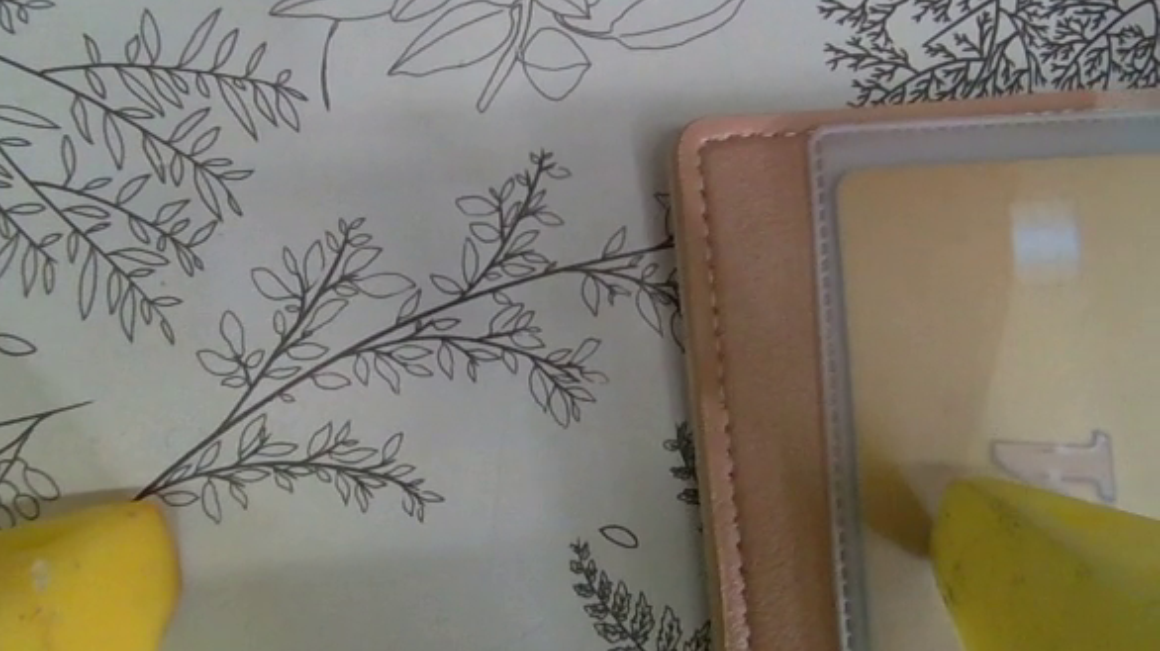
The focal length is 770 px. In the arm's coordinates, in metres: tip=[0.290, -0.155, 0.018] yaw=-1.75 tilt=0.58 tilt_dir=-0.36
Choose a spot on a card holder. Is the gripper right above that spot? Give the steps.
Card holder: pixel (761, 183)
Where the gripper would land: (543, 517)
Gap right in the image ≈ 0.029 m
Gap up in the image ≈ 0.043 m
Image right, in the arm's axes = (cos(yaw), sin(yaw)) = (cos(-1.75), sin(-1.75)) = (-0.178, -0.984)
Image up, in the arm's axes = (-sin(yaw), cos(yaw)) = (0.984, -0.178)
Move = gap right × image right + gap up × image up = 0.029 × (-0.178, -0.984) + 0.043 × (0.984, -0.178) = (0.037, -0.036) m
New position = tip + move = (0.290, -0.155) + (0.037, -0.036) = (0.327, -0.191) m
Length of the move = √(0.037² + (-0.036)²) = 0.052 m
Lined up (within 0.02 m)? 0.052 ≥ 0.02, so no
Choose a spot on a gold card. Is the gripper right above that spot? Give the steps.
Gold card: pixel (1004, 278)
Where the gripper would land: (543, 517)
Gap right in the image ≈ 0.062 m
Gap up in the image ≈ 0.029 m
Image right, in the arm's axes = (cos(yaw), sin(yaw)) = (cos(-1.75), sin(-1.75)) = (-0.178, -0.984)
Image up, in the arm's axes = (-sin(yaw), cos(yaw)) = (0.984, -0.178)
Move = gap right × image right + gap up × image up = 0.062 × (-0.178, -0.984) + 0.029 × (0.984, -0.178) = (0.018, -0.066) m
New position = tip + move = (0.290, -0.155) + (0.018, -0.066) = (0.308, -0.221) m
Length of the move = √(0.018² + (-0.066)²) = 0.068 m
Lined up (within 0.02 m)? 0.068 ≥ 0.02, so no
